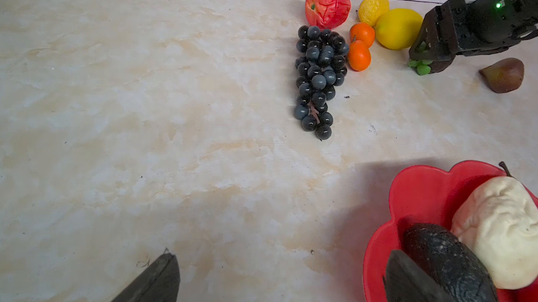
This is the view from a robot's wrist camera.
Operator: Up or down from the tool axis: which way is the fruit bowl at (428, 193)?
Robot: Down.
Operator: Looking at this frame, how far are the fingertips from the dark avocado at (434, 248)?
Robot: 16.3 centimeters.
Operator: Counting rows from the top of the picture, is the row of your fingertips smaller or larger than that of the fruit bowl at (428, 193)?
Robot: Larger.
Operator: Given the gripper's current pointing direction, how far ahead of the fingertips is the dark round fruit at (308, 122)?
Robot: 20.4 centimeters.
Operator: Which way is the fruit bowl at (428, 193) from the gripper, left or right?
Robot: Right.
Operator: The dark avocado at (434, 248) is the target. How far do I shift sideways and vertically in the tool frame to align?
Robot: Right: 12.3 centimeters, down: 8.0 centimeters.
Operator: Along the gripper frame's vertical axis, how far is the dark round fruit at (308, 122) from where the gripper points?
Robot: Down: 4.0 centimeters.
